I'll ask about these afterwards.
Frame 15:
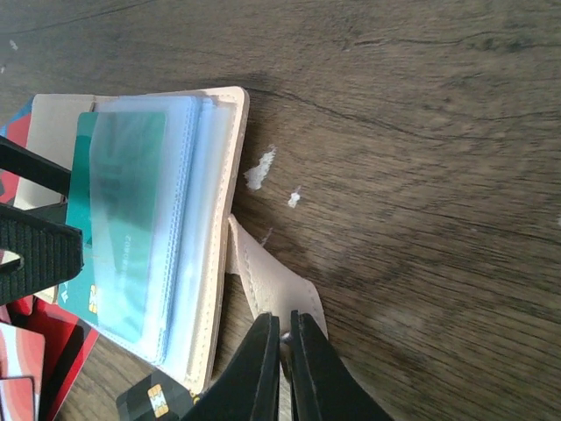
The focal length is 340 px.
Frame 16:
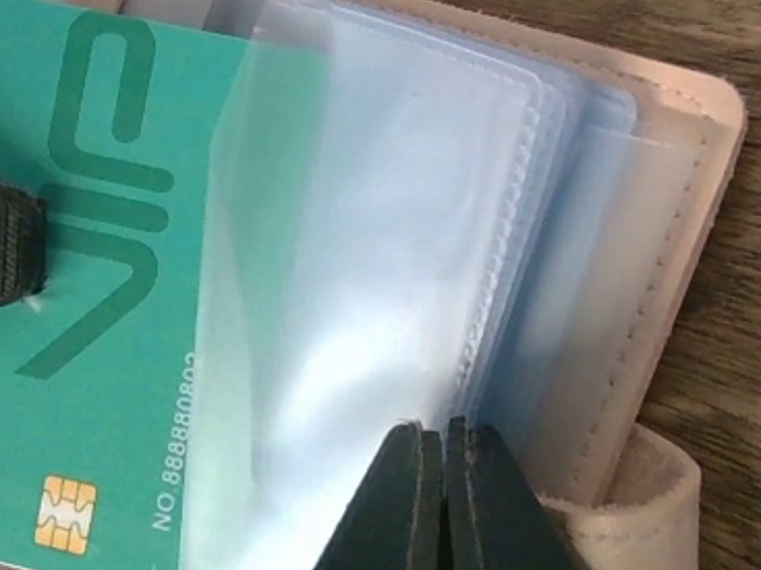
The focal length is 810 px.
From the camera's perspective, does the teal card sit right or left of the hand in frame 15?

left

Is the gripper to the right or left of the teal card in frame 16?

right

